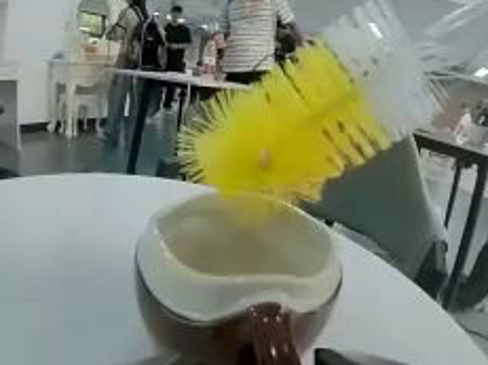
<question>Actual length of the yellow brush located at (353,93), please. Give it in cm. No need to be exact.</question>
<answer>11 cm</answer>
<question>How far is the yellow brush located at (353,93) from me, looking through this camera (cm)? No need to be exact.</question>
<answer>13 cm</answer>
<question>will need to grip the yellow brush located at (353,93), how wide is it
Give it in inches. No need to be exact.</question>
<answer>2 in</answer>
